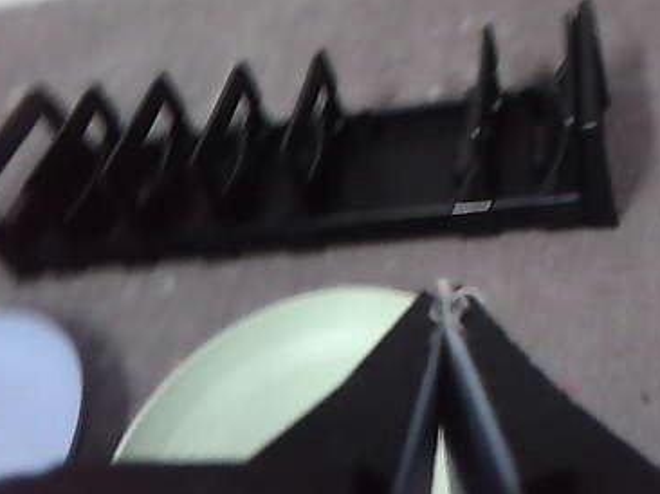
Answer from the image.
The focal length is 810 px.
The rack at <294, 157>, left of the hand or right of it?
The rack at <294, 157>? left.
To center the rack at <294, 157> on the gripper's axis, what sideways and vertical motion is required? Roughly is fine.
Move the gripper 0.09m left and 0.10m down.
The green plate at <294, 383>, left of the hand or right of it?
The green plate at <294, 383>? left.
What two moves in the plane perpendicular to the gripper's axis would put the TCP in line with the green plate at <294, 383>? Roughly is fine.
It's 0.08m left and 0.20m down.
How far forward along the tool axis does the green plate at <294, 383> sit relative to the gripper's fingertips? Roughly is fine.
Around 0.25m forward.
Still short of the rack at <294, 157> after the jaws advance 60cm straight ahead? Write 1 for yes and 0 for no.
0
